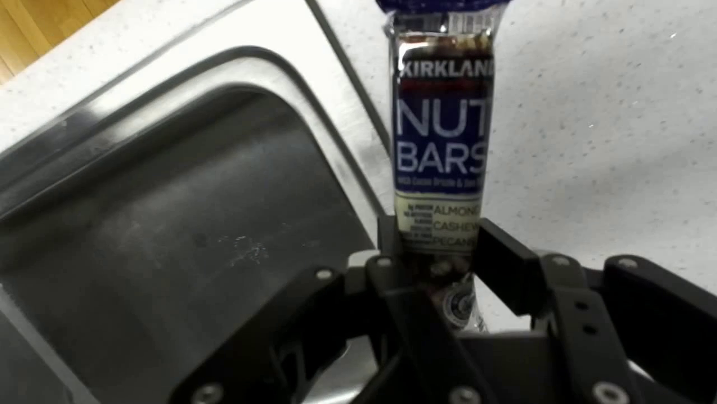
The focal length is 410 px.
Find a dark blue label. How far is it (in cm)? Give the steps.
Pixel: (439, 136)
Edge pixels: (440, 193), (441, 97)
Apparent size = sqrt((441 - 440)^2 + (193 - 97)^2) = 96 px
Physical size: about 3.2 cm
Depth = focal length * physical size / apparent size = 410 * 3.2 / 96 = 13.7 cm
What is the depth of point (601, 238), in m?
0.295
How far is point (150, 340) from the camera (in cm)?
52.4
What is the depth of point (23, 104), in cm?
32.1
